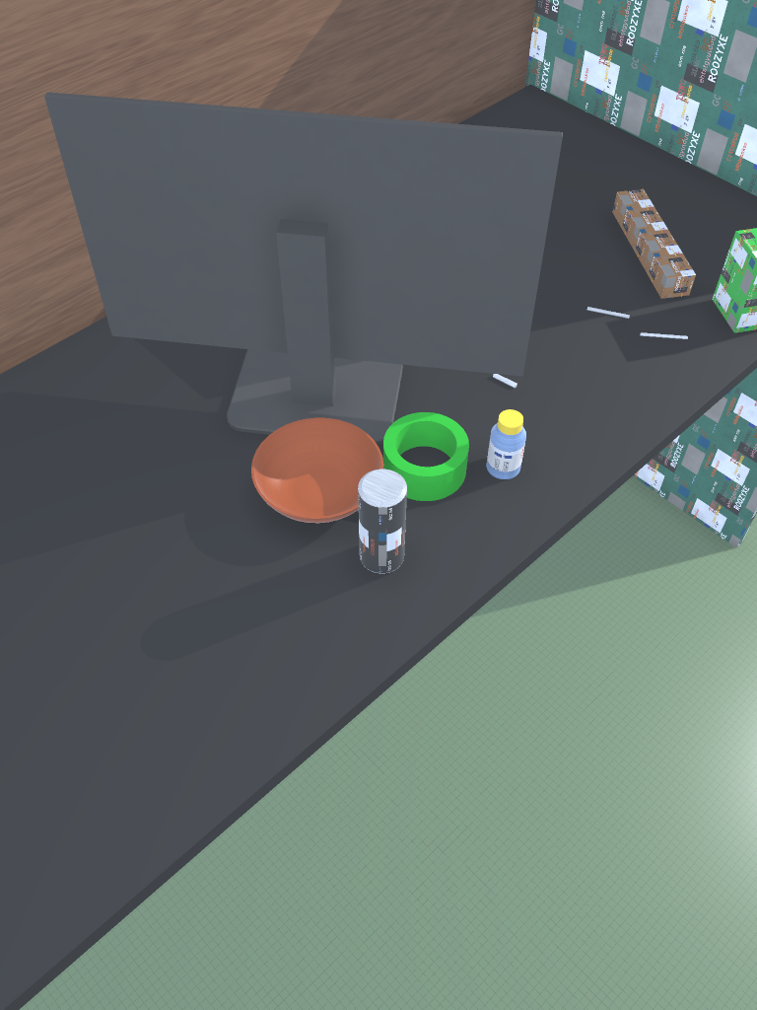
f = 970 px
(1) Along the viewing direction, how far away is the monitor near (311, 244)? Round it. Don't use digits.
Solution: one hundred nine centimetres
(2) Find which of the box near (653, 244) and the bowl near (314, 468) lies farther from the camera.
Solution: the box
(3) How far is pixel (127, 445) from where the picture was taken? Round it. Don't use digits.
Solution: one hundred twenty-six centimetres
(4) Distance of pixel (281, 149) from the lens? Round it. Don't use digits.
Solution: one hundred three centimetres
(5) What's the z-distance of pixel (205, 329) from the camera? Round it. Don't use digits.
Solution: one hundred twenty-five centimetres
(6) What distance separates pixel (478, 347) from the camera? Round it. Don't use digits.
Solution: one hundred twenty-one centimetres
